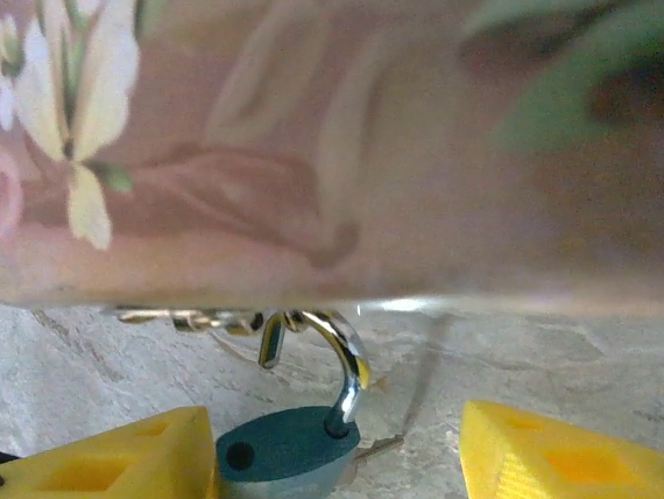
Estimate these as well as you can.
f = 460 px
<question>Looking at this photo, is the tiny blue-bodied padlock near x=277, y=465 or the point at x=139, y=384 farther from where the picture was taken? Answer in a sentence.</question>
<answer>The point at x=139, y=384 lies farther out.</answer>
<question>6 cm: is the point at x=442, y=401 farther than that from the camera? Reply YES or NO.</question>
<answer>YES.</answer>
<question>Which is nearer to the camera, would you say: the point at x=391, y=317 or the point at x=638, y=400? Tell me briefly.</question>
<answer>Closer: the point at x=638, y=400</answer>
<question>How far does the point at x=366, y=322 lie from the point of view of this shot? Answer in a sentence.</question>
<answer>Its depth is about 13.0 cm.</answer>
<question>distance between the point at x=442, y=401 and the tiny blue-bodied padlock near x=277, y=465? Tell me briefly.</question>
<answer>Roughly 5.1 cm.</answer>
